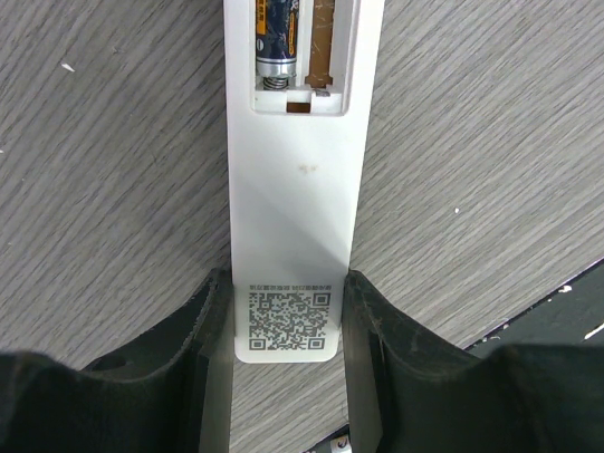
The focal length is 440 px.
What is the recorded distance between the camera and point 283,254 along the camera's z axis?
12.6 cm

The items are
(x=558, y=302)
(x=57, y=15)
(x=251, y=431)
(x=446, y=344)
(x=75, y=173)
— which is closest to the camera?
(x=446, y=344)

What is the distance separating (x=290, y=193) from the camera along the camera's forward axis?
0.12 metres

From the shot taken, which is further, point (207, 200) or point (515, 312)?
point (515, 312)

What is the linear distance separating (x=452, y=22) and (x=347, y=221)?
0.198ft

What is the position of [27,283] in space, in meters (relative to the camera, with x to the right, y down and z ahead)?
(-0.095, 0.020, 0.150)

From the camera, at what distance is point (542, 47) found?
0.399 ft

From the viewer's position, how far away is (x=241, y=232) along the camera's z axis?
12.2 cm

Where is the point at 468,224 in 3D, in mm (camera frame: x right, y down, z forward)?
(57, -1, 150)

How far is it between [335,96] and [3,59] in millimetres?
88

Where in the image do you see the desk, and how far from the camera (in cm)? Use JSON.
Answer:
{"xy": [77, 156], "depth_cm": 12.9}

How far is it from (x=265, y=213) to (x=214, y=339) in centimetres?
3.9

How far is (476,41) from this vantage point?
12.0cm

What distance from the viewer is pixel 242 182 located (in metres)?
0.11

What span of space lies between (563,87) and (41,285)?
0.18 meters

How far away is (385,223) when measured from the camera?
147 millimetres

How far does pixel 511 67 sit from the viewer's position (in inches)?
4.88

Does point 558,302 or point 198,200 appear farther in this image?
point 558,302

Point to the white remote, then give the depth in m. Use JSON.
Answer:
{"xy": [294, 179], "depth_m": 0.115}
